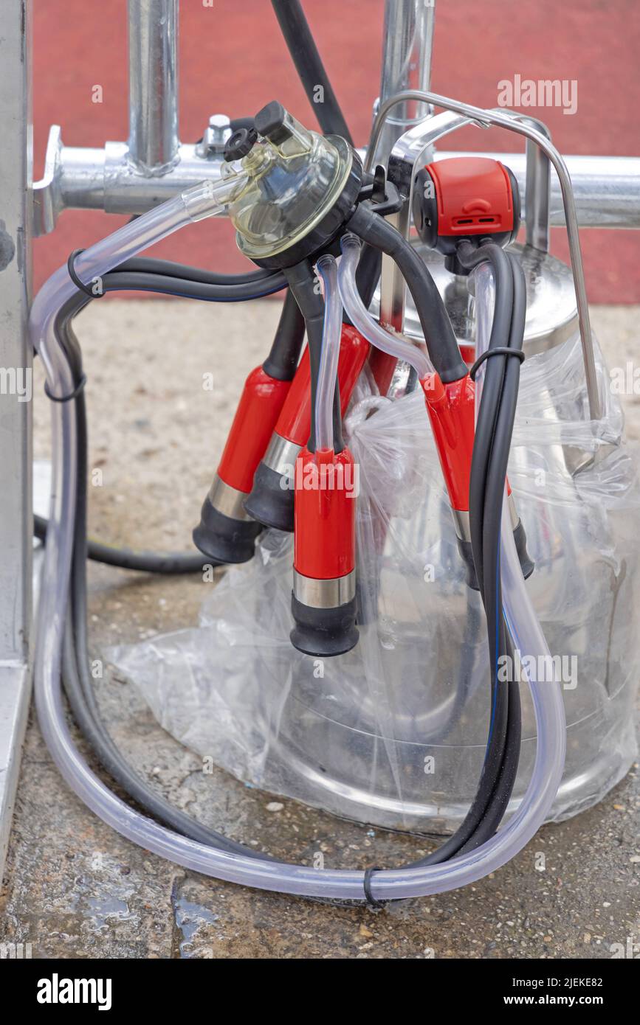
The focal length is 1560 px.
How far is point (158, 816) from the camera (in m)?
1.648
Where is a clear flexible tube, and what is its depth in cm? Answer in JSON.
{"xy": [163, 835], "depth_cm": 161.0}
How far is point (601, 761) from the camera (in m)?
1.712
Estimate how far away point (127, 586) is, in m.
2.049
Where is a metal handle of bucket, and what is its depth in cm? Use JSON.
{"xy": [537, 181], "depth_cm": 155.5}
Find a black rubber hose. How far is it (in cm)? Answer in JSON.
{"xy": [487, 559], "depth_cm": 136.7}
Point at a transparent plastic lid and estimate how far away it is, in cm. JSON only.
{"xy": [287, 186], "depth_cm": 137.3}
